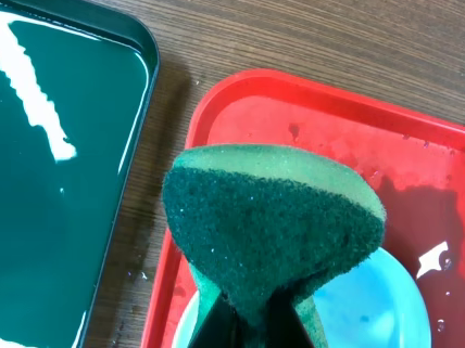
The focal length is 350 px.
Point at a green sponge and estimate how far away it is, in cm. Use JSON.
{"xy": [277, 216], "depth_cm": 7.7}
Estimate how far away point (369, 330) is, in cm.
26.3
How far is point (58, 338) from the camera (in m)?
0.226
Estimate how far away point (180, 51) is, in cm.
23.2
